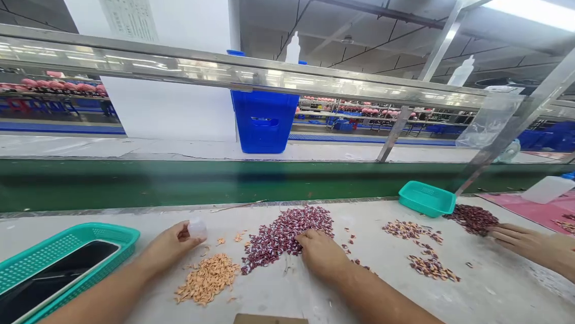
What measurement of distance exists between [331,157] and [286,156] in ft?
0.962

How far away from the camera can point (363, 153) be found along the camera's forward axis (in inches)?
45.91

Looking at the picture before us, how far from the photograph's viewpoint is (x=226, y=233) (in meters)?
0.413

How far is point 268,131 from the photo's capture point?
2.979 feet

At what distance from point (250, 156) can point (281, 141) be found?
219 mm

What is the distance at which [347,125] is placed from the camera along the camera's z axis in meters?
5.739

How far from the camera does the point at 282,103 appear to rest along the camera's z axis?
814 millimetres

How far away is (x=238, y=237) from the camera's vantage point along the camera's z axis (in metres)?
0.404

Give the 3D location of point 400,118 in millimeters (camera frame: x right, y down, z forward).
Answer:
(642, -328, 923)

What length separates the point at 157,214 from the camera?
45.2cm

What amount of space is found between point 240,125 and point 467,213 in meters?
1.090

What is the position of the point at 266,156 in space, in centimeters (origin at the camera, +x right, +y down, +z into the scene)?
(-12.7, -4.1, 95.4)

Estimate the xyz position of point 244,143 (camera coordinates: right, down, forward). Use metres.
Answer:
(-0.250, -0.137, 0.936)

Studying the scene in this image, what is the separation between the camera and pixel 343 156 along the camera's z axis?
107.2cm

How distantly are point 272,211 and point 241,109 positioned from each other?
26.13 inches

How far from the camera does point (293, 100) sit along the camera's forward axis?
0.822 meters
